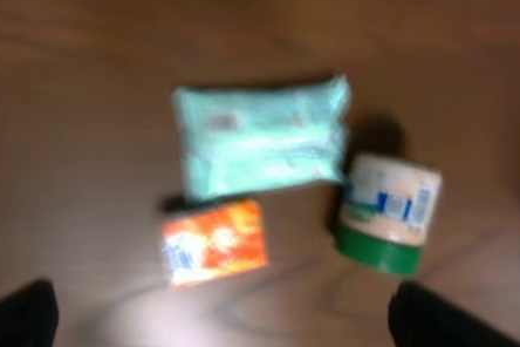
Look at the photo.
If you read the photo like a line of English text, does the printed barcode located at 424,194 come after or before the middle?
after

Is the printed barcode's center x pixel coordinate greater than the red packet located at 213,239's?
yes

